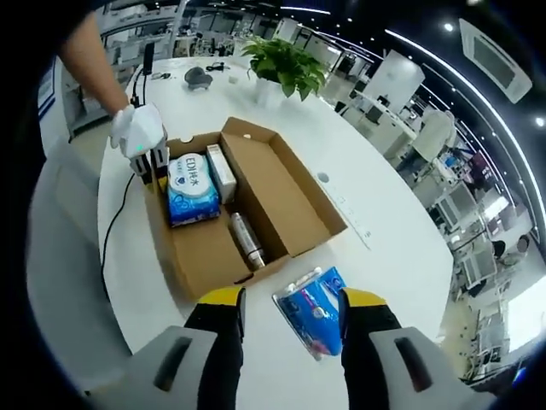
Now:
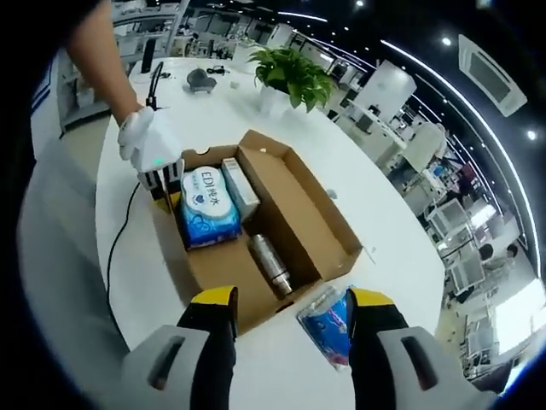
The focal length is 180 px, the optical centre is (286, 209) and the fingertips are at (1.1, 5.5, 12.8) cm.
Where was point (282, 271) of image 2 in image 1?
[257, 247]
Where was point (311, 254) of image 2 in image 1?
[278, 230]
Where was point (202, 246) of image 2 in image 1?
[184, 224]
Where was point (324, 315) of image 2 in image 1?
[296, 295]
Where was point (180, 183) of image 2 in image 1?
[167, 168]
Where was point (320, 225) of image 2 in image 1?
[301, 205]
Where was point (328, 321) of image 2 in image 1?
[301, 302]
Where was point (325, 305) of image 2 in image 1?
[302, 286]
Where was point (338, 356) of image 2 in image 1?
[316, 344]
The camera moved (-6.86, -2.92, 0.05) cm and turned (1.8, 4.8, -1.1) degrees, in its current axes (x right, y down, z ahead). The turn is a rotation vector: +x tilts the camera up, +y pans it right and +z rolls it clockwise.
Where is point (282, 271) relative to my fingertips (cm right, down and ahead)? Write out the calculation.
Same point in image 1: (257, 247)
Lens distortion: small
Corrected for the turn = (257, 247) rotated by (-1.8, -4.8, 1.1) degrees = (240, 253)
Parallax in x = 240 - 282 = -42 px
Pixels from centre = 240 - 286 = -46 px
Depth = (focal length · move right - pixels from centre · move ahead) / parallax = (180 · (-6.86) - (-46) · 0.05) / (-42) = (-1234.8 - (-2.3)) / (-42) = -1232.5 / (-42) = 29.3 cm
Right of the camera ≈ -0.7 cm
Down from the camera ≈ 10.6 cm
Offset = (right, down, depth) - fingertips = (-0.7, 10.6, 29.3) - (1.1, 5.5, 12.8) = (-1.8, 5.1, 16.5) cm
Between the fingers? no
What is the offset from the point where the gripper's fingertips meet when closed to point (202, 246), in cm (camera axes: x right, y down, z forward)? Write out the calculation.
Same point in image 1: (184, 224)
Lens distortion: too large to triangulate
Depth ≈ 27.1 cm
Right of the camera ≈ -13.9 cm
Down from the camera ≈ 6.2 cm
Offset = (right, down, depth) - fingertips = (-13.9, 6.2, 27.1) - (1.1, 5.5, 12.8) = (-15.0, 0.7, 14.3) cm
Between the fingers? no
